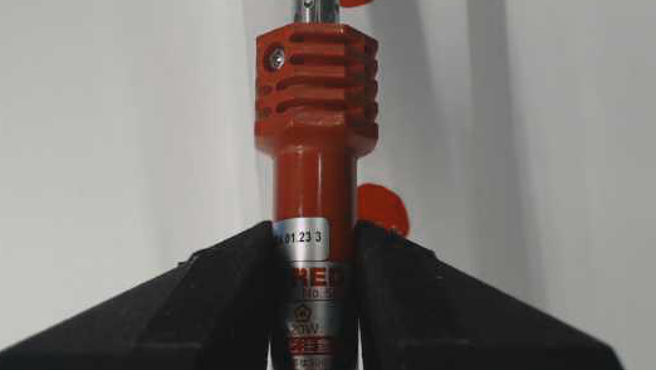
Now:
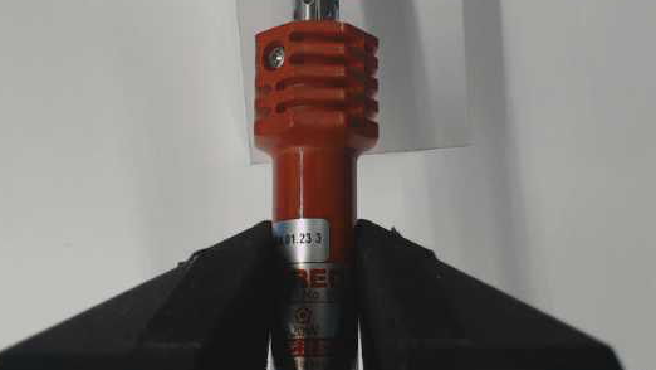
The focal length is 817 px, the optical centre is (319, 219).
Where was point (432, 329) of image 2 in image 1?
on the gripper
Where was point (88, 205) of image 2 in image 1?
out of view
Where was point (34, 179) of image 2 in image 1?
out of view
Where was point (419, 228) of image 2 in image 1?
out of view
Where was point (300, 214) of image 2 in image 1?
moved
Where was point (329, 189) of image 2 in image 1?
moved
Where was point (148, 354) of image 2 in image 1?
on the gripper
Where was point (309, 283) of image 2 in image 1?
moved
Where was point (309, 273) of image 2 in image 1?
moved
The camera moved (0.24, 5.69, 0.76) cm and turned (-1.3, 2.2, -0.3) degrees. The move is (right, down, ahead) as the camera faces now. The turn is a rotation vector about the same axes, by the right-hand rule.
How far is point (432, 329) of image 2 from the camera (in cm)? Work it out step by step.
In image 1: it moves with the camera, so can't triangulate
Depth by eye: about 9.0 cm
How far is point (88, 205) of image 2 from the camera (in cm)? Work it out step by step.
In image 1: out of view, so can't triangulate
Depth by eye: about 21.5 cm
